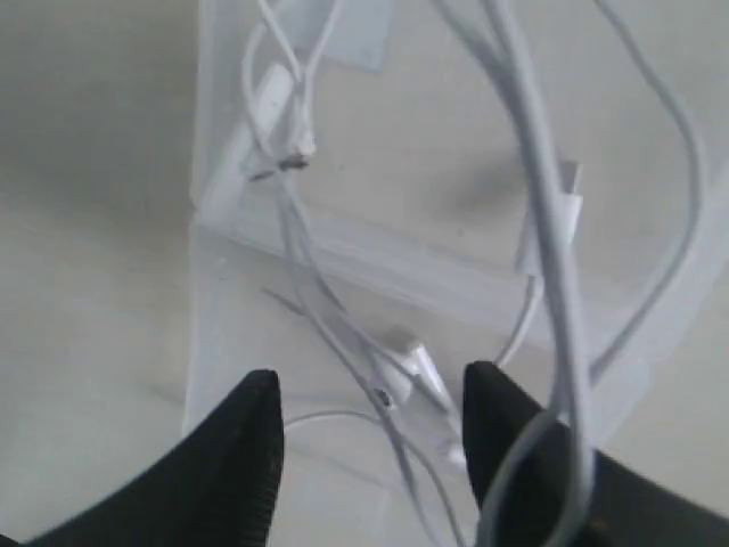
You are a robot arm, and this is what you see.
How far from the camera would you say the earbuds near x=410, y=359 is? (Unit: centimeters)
16 cm
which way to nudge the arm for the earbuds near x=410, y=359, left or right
right
